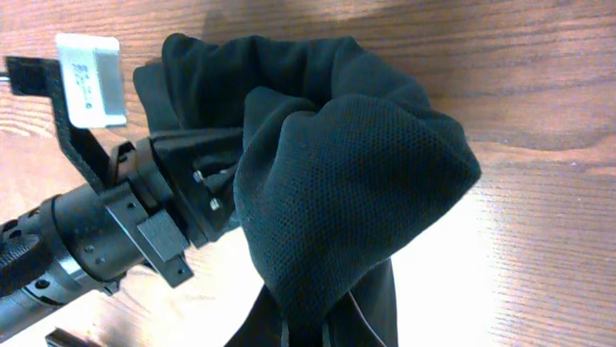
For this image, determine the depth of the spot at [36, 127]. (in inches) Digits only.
17.7
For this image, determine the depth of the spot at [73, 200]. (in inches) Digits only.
6.6
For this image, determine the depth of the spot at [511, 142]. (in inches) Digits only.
8.0
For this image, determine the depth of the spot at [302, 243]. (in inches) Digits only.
3.2
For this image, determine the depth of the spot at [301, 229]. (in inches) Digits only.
3.2
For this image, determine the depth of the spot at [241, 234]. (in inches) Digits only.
13.0
